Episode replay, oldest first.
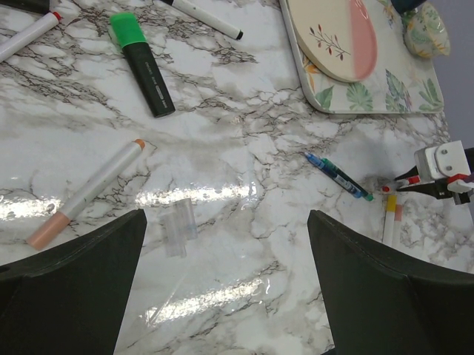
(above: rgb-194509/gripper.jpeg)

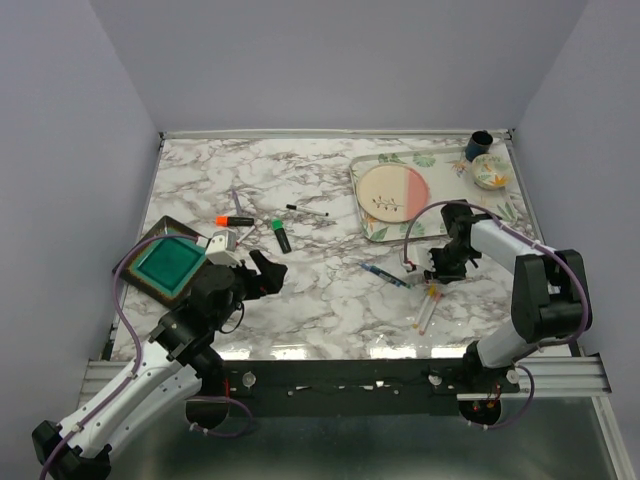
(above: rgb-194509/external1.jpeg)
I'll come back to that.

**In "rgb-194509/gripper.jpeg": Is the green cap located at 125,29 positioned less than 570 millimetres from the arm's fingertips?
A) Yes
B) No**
A

